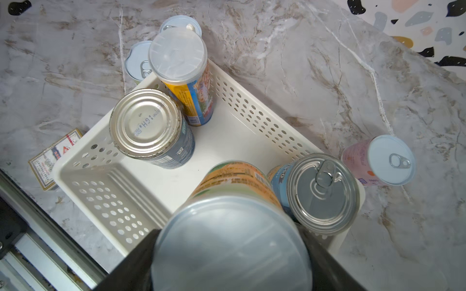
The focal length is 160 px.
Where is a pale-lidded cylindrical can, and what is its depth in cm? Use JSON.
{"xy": [151, 133], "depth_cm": 19.5}
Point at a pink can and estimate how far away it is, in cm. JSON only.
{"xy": [379, 160], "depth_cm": 25.5}
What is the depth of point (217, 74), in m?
0.257
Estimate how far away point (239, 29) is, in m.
0.372
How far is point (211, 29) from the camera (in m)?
0.369
